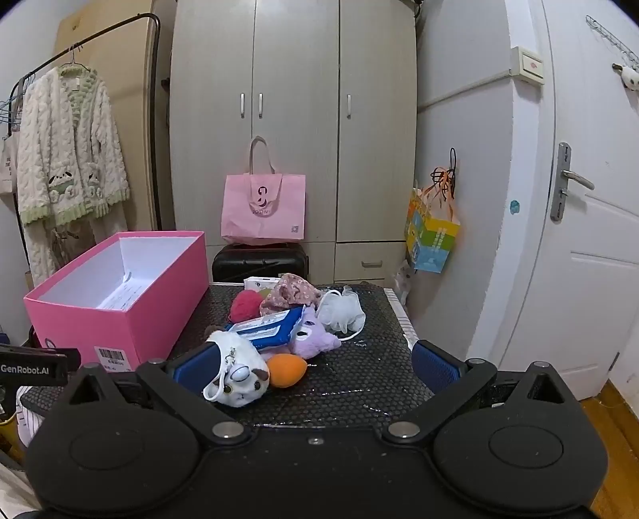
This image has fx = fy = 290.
Q1. does the spot at pixel (262, 185) sit further than 50 cm away from the lens
A1. Yes

Q2. Depth estimate for the spot at pixel (270, 366), please. Measure in centimeters.
A2. Approx. 32.6 cm

Q3. How much distance lies between the spot at pixel (441, 270) and the spot at pixel (131, 191), point to point in centimeters?
A3. Approx. 139.6 cm

Q4. For this image, determine the depth of the spot at pixel (128, 138). Measure in centimeters.
A4. Approx. 108.4 cm

